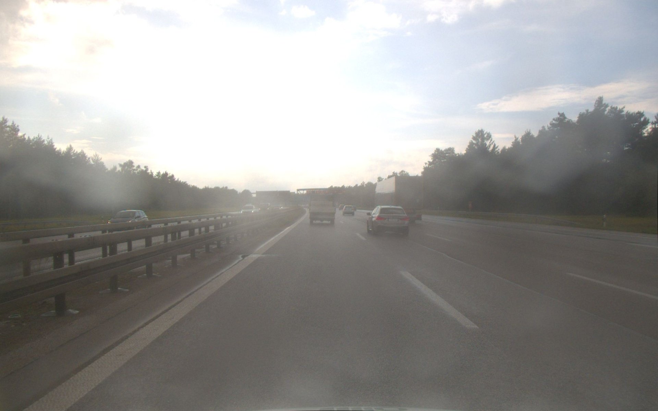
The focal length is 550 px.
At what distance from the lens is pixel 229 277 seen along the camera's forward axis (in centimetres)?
1167

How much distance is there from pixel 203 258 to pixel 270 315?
8.45 m

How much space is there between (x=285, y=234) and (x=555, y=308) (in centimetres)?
2118

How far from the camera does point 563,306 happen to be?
850 centimetres

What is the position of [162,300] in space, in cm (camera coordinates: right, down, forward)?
(-277, 152, 892)

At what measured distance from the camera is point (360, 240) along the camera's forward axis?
26126 millimetres

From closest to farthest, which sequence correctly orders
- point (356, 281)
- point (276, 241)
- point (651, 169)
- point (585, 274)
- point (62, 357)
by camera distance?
point (62, 357), point (356, 281), point (585, 274), point (276, 241), point (651, 169)

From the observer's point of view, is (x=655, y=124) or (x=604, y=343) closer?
(x=604, y=343)

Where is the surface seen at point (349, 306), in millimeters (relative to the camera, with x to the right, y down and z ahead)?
(232, 1508, 8431)

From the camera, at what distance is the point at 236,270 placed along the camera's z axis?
42.1 feet

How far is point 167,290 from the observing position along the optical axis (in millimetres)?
10042

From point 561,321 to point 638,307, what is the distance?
1.97 meters

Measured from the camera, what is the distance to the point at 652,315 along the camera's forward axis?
310 inches

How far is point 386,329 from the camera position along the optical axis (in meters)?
6.85

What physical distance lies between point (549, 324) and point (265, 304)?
406 cm

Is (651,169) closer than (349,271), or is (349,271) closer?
(349,271)

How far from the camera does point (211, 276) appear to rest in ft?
39.4

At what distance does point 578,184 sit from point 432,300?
7052 cm

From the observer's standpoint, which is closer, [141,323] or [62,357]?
[62,357]

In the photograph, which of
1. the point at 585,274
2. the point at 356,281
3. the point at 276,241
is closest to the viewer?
the point at 356,281

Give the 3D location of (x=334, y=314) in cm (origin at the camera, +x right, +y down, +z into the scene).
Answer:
(1, 149, 768)

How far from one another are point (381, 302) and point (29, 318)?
5054mm

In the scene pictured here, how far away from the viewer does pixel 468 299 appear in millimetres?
9086
